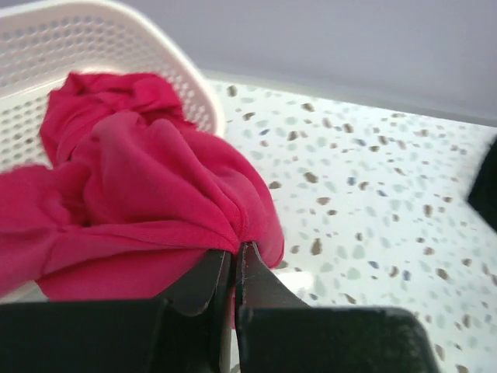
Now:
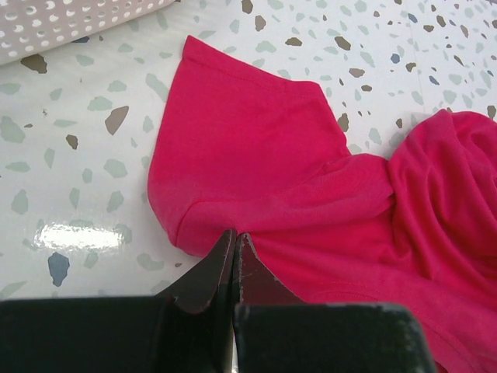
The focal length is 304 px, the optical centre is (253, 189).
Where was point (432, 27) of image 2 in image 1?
[376, 147]
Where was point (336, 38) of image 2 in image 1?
[305, 174]
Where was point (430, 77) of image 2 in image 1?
[379, 191]
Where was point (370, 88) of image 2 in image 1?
[335, 212]
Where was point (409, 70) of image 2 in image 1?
[363, 189]
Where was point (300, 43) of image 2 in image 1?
[279, 186]
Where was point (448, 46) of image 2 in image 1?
[390, 160]
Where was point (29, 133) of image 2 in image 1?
hidden
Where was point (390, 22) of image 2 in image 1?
[345, 150]
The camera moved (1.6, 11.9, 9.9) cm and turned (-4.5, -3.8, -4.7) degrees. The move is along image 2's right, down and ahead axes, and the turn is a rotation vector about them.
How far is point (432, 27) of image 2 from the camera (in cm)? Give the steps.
In image 1: (376, 147)
Lens distortion: small
Without the rotation = (376, 147) rotated by (4.5, 3.8, 4.7) degrees = (406, 132)
Shift in y = 132 - 27 = 105 px
Pixels from centre = 132 - 189 = -57 px
Depth = (focal length * move down - pixels from centre * move ahead) / shift = (304 * 11.9 - (-57) * 9.9) / 105 = (3617.6 - (-564.3)) / 105 = 4181.9 / 105 = 39.8 cm
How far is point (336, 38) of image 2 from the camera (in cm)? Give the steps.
In image 1: (305, 174)
Lens distortion: small
Without the rotation = (305, 174) rotated by (4.5, 3.8, 4.7) degrees = (328, 155)
Shift in y = 155 - 38 = 117 px
Pixels from centre = 155 - 189 = -34 px
Depth = (focal length * move down - pixels from centre * move ahead) / shift = (304 * 11.9 - (-34) * 9.9) / 117 = (3617.6 - (-336.6)) / 117 = 3954.2 / 117 = 33.8 cm
